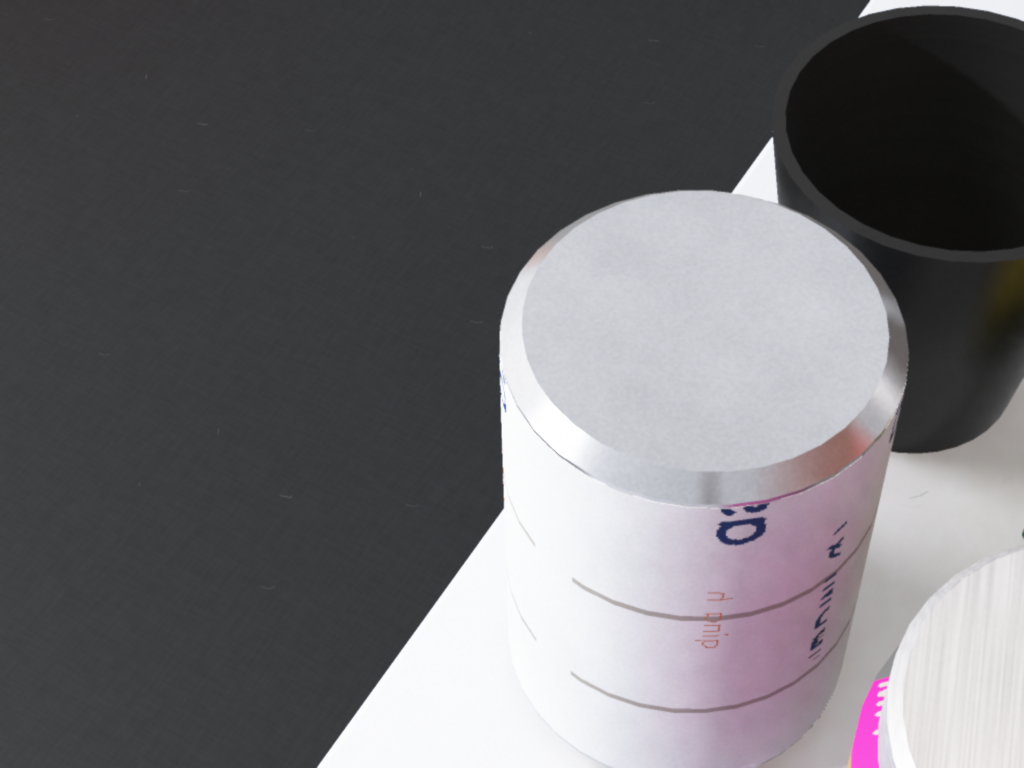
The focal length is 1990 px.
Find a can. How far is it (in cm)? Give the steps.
Pixel: (692, 473)
Endpoints: (504, 479), (884, 479)
Size in the image = 884 − 504 = 380 px
Physical size ≈ 7.1 cm
Distance from the camera = focal length × physical size ÷ size in the image = 1990 × 7.1 ÷ 380 = 37.2 cm
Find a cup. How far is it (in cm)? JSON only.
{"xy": [923, 176], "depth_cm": 48.2}
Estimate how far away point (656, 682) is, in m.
0.39
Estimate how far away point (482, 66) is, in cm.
167.4
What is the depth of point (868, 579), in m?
0.45
